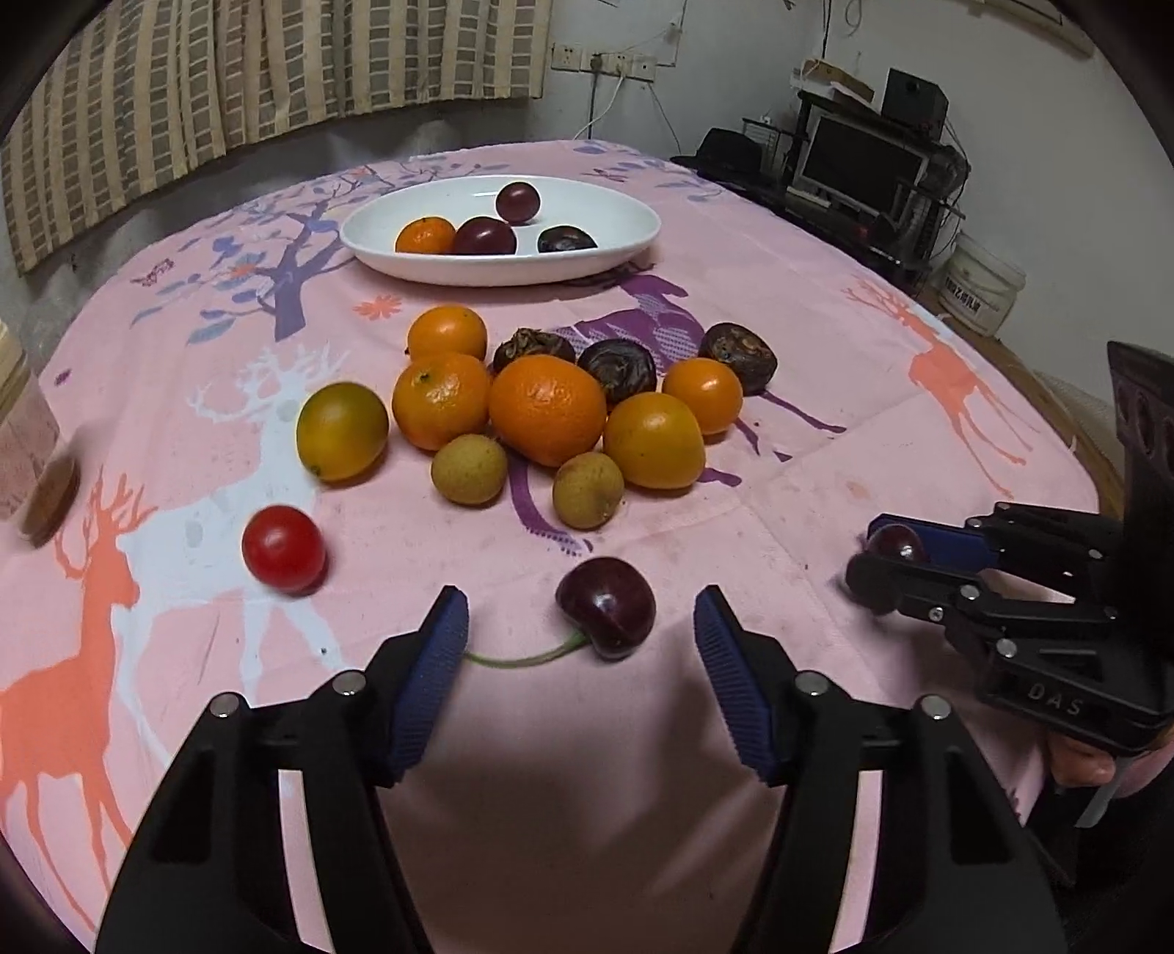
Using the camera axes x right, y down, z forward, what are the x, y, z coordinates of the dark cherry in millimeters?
7, 34, 121
